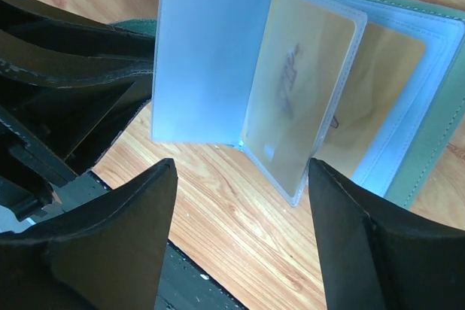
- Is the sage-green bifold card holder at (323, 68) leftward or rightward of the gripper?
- Right for the sage-green bifold card holder at (323, 68).
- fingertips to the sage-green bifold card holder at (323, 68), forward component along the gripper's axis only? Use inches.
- Roughly 0.8 in ahead of the tips.
